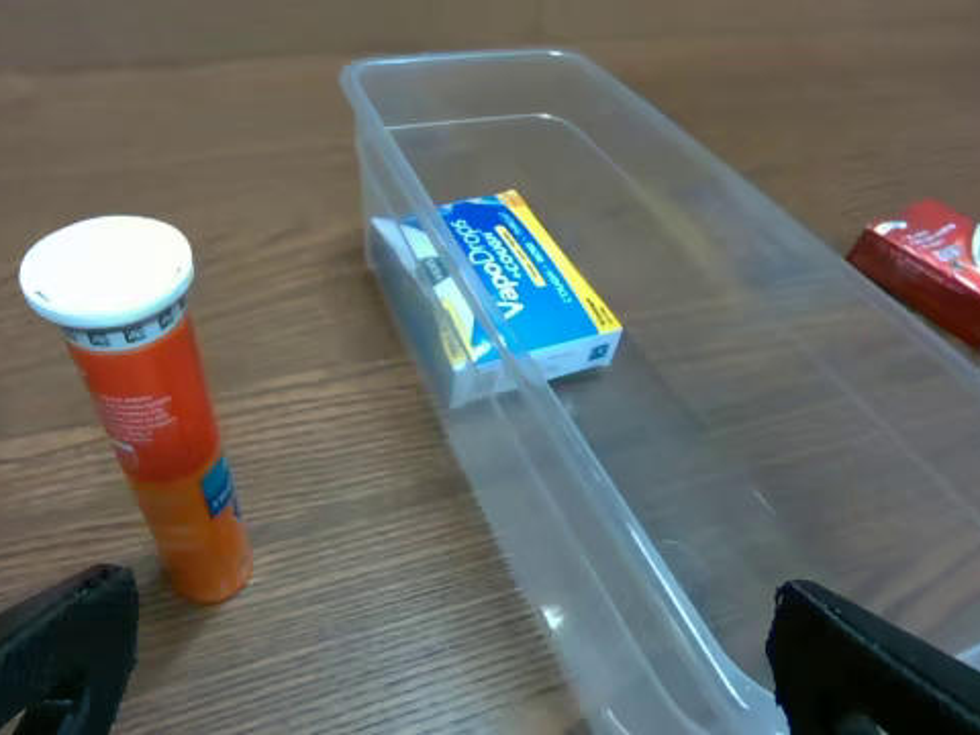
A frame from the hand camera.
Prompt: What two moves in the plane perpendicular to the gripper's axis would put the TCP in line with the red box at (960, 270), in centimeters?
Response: 27.3 centimeters right / 3.5 centimeters down

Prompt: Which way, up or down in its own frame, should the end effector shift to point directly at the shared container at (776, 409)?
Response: down

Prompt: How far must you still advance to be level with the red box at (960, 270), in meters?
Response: 0.270 meters

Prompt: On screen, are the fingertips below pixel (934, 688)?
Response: no

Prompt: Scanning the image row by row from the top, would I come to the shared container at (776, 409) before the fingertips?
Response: yes

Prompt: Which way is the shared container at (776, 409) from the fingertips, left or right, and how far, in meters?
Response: 0.141 meters right

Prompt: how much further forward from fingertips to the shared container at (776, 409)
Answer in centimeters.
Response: 17.8 centimeters

